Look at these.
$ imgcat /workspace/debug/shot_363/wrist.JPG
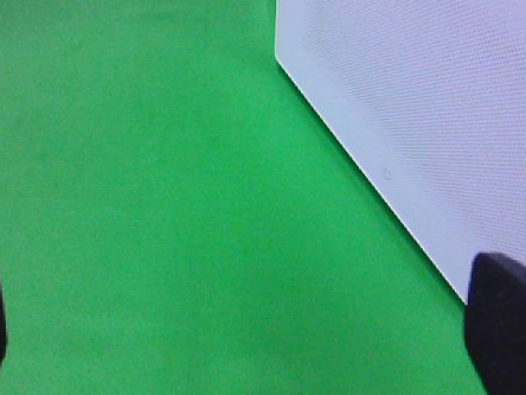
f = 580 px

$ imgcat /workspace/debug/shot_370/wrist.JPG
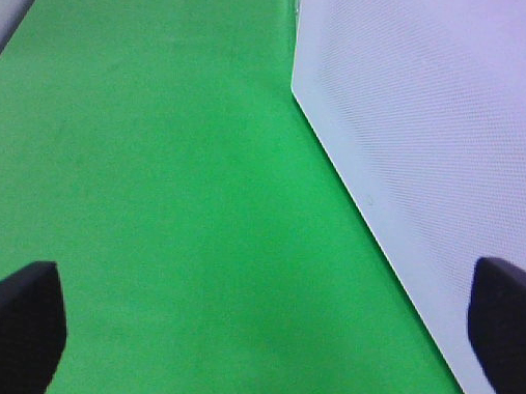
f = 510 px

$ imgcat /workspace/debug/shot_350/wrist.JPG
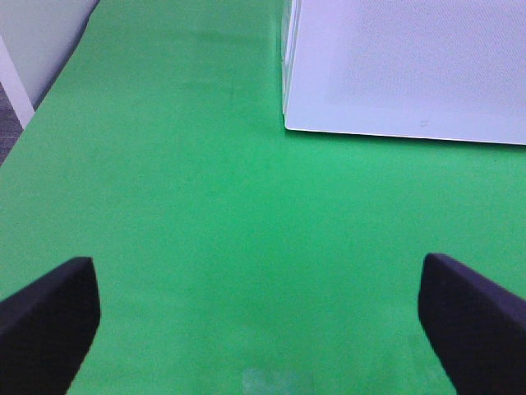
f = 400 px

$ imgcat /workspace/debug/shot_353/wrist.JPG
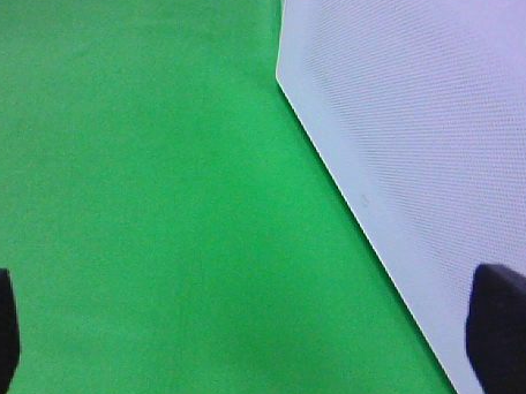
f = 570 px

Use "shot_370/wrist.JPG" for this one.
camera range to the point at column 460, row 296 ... 341 mm
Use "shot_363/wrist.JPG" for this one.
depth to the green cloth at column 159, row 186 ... 465 mm
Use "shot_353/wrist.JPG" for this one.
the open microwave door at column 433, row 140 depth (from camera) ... 331 mm
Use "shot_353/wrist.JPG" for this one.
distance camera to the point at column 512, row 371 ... 109 mm
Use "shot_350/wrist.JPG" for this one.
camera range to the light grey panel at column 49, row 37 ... 614 mm
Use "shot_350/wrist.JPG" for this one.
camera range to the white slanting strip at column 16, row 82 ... 553 mm
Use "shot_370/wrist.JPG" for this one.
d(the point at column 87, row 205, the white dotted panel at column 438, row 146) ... 299 mm
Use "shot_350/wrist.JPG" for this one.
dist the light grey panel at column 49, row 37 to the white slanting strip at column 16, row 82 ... 103 mm
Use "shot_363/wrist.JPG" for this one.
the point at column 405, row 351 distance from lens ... 383 mm
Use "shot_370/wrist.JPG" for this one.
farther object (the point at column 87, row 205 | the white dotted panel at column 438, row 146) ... the point at column 87, row 205
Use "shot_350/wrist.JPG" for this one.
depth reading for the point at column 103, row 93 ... 590 mm
